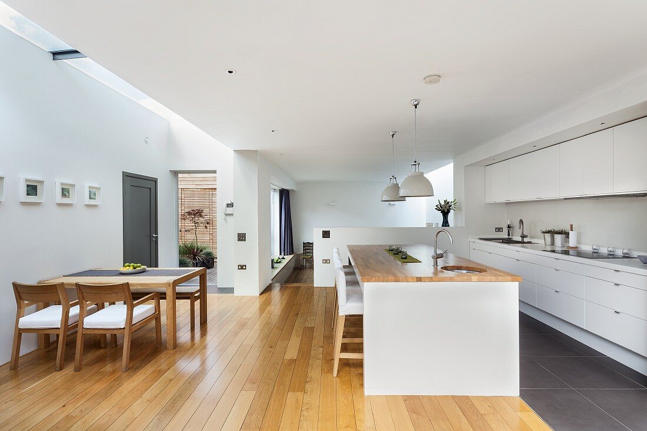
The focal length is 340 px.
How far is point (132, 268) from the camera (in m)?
3.887
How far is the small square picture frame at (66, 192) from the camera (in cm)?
376.2
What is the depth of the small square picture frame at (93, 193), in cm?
422.7
